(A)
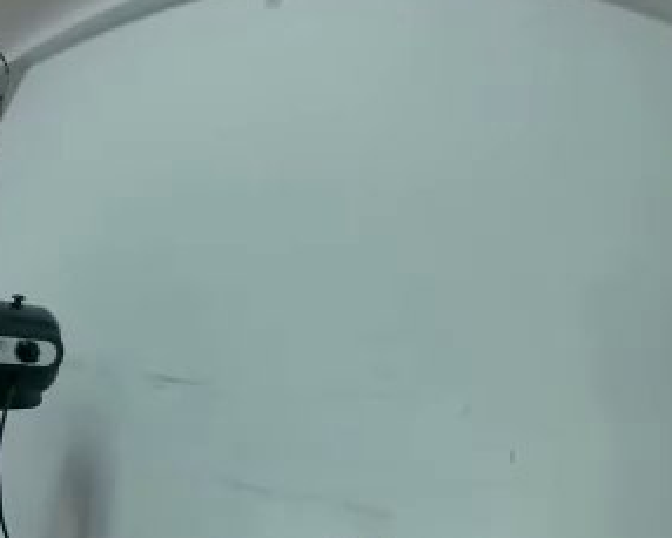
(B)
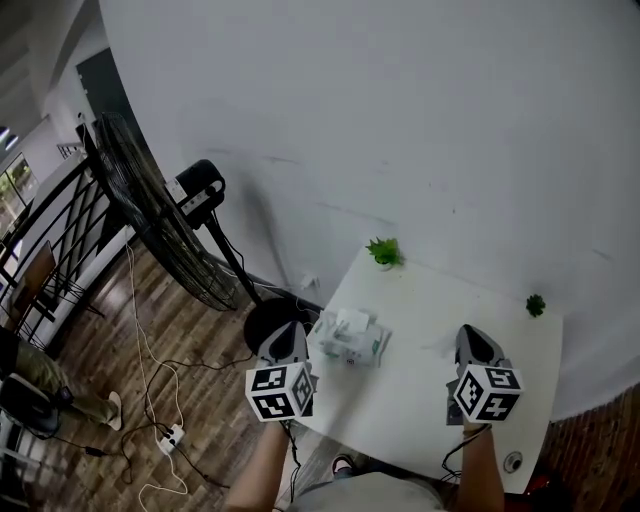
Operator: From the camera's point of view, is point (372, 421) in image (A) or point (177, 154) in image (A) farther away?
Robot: Comparing point (372, 421) in image (A) and point (177, 154) in image (A), the more distant object is point (177, 154) in image (A).
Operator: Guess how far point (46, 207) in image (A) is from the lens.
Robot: The estimated depth of point (46, 207) in image (A) from the camera is 751 mm.
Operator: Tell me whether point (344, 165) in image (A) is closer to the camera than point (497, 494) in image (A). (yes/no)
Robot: no
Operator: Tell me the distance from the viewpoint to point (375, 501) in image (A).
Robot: Point (375, 501) in image (A) is at a depth of 424 mm.
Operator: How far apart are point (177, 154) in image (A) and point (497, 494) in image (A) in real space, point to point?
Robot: The direct distance between point (177, 154) in image (A) and point (497, 494) in image (A) works out to 834 mm.
